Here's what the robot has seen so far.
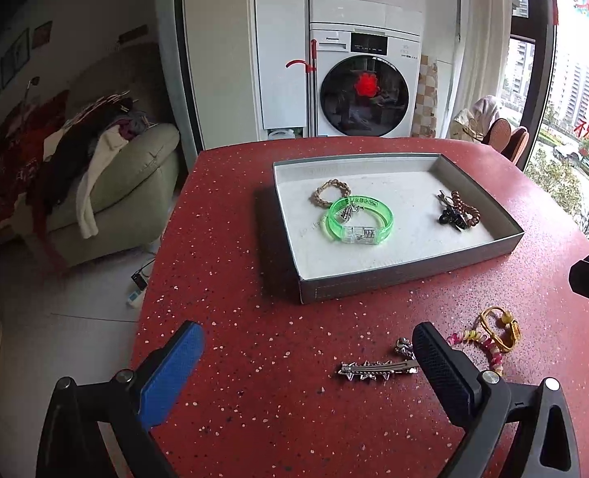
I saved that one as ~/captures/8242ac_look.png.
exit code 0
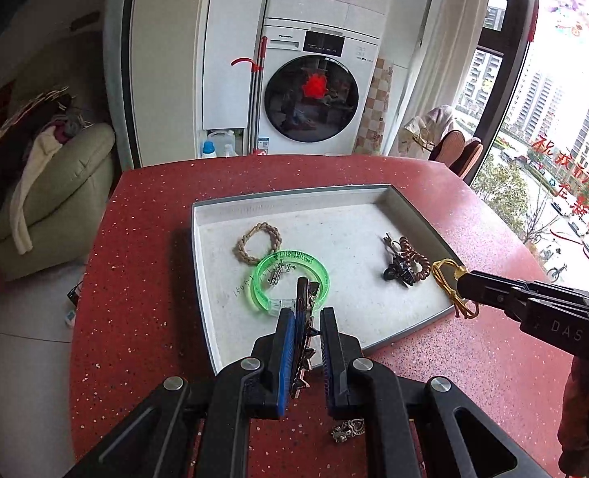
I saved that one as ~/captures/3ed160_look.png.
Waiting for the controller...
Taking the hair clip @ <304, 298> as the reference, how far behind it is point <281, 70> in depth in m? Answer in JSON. {"answer_m": 0.874}
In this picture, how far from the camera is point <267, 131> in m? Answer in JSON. {"answer_m": 1.230}
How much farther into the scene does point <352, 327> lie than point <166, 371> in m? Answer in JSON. {"answer_m": 0.049}
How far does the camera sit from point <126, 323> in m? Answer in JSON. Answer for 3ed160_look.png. {"answer_m": 0.198}
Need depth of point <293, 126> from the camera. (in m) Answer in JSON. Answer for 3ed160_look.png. {"answer_m": 1.236}
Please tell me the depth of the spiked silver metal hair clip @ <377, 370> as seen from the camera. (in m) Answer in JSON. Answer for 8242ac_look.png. {"answer_m": 0.161}
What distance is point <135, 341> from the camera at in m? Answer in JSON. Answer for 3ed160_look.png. {"answer_m": 0.188}
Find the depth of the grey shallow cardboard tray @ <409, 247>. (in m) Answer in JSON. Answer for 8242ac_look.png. {"answer_m": 0.253}
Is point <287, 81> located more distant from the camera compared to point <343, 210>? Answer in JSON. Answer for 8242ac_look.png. {"answer": true}
